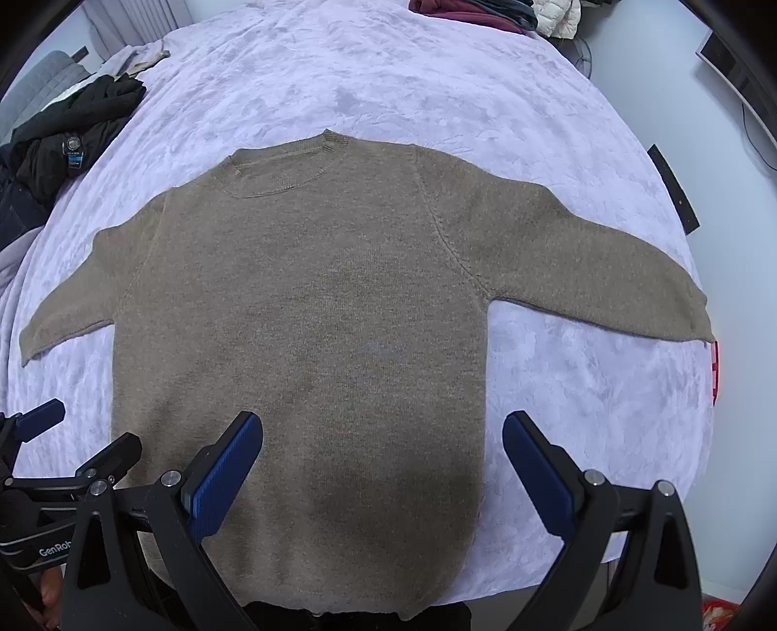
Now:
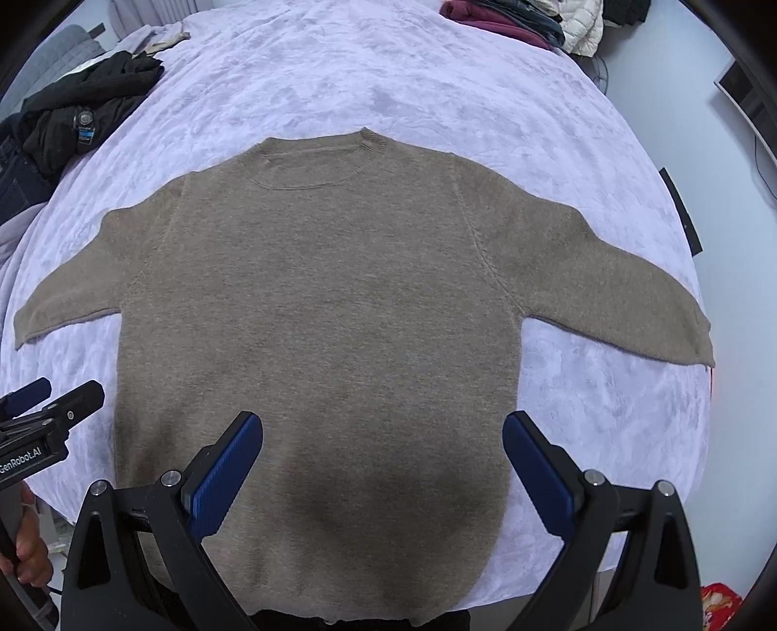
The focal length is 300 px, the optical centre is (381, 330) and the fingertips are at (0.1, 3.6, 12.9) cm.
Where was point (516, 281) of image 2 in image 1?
[481, 264]
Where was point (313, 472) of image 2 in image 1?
[284, 460]
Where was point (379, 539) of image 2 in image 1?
[350, 528]
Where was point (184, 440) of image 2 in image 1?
[171, 436]
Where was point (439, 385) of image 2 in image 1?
[401, 373]
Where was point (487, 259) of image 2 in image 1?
[450, 244]
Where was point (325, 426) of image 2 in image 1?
[292, 417]
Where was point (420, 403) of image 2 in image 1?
[383, 391]
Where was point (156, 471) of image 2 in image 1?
[148, 468]
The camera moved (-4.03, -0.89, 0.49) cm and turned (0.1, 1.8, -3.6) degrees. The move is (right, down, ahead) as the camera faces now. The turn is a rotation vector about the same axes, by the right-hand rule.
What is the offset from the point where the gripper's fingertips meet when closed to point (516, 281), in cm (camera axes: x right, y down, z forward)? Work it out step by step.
Same point in image 1: (481, 264)
Lens distortion: too large to triangulate
Depth by eye ≈ 26.2 cm
Right of the camera ≈ 12.8 cm
Down from the camera ≈ -4.6 cm
Offset = (right, down, depth) − fingertips = (12.8, -4.6, 26.2) − (0.1, 3.6, 12.9) = (12.7, -8.2, 13.3) cm
Between the fingers? no
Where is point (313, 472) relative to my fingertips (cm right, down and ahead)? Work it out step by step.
Same point in image 1: (284, 460)
Lens distortion: too large to triangulate
Depth by eye ≈ 21.4 cm
Right of the camera ≈ -5.3 cm
Down from the camera ≈ 11.2 cm
Offset = (right, down, depth) − fingertips = (-5.3, 11.2, 21.4) − (0.1, 3.6, 12.9) = (-5.4, 7.6, 8.5) cm
Between the fingers? no
